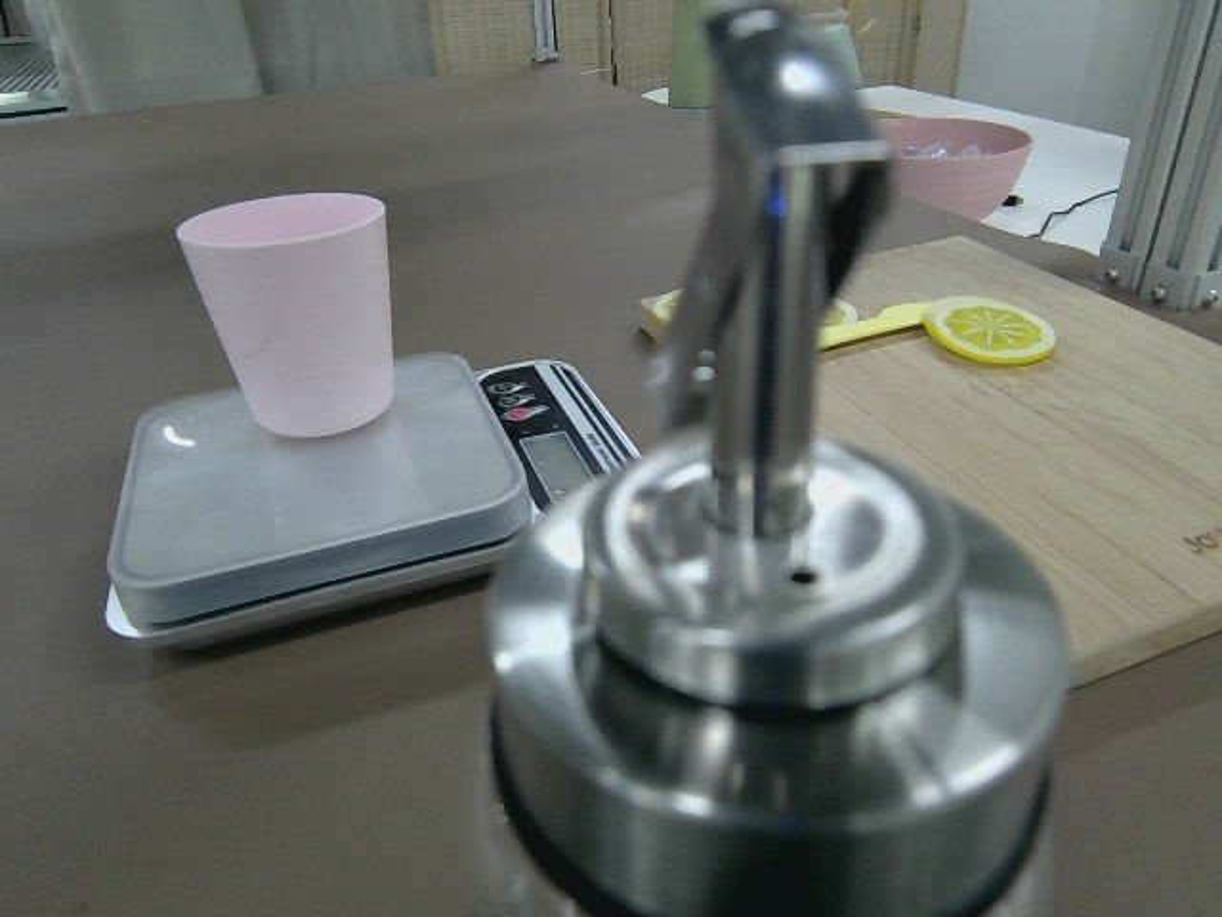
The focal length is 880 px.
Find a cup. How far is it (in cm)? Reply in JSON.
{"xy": [291, 268], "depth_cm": 31.1}
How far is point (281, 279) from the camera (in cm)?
31.2
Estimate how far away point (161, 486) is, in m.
0.337
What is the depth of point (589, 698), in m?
0.122
